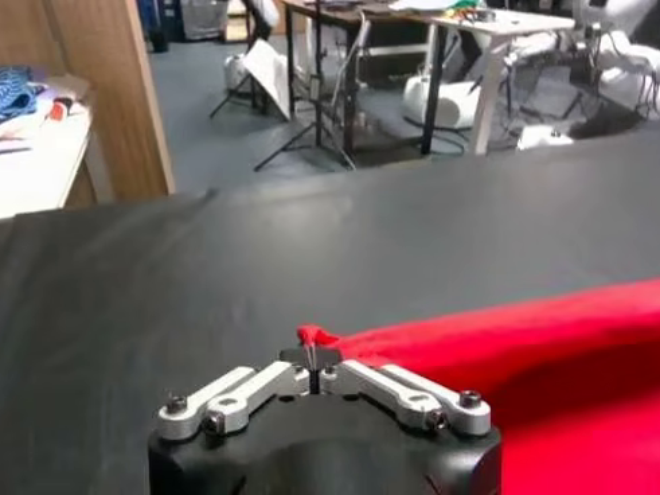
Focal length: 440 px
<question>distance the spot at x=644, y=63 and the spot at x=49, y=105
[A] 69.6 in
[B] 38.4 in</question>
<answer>[A]</answer>
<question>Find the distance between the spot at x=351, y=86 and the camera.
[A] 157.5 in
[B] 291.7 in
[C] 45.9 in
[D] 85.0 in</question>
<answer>[D]</answer>
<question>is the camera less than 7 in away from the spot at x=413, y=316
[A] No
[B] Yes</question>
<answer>[A]</answer>
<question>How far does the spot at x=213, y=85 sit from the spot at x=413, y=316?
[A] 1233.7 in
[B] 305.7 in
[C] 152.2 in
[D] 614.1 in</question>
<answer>[C]</answer>
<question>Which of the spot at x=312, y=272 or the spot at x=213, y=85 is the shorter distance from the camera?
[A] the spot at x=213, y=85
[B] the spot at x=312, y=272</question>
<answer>[B]</answer>
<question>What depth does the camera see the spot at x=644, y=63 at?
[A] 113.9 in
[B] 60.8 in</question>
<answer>[B]</answer>
